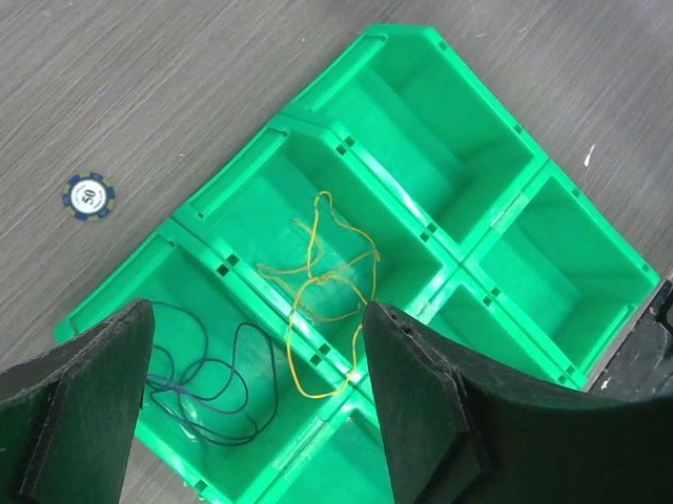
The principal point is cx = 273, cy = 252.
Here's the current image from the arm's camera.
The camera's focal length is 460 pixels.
Operator: Work out the vector from the gripper's fingertips to the poker chip, giving x, y, z in cm along the camera axes x right, y down, z forward.
Robot: [-14.6, -6.6, 21.8]
